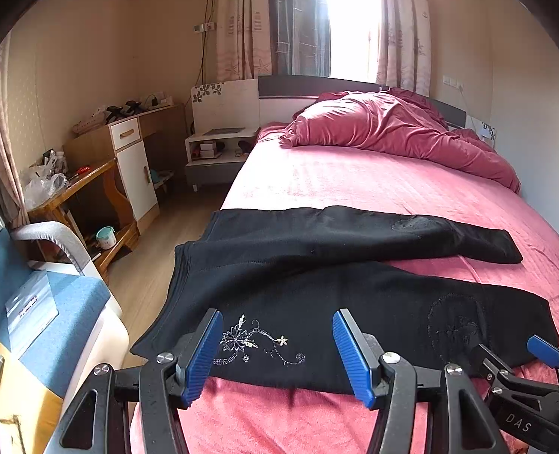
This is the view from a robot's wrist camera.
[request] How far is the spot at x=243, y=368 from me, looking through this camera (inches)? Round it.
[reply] 9
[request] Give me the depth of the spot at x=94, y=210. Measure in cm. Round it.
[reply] 106
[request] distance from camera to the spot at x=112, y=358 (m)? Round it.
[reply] 0.49
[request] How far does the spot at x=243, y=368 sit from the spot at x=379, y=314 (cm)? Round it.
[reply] 20
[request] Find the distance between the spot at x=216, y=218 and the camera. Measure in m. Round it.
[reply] 0.53
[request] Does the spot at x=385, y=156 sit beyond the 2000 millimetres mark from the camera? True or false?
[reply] False
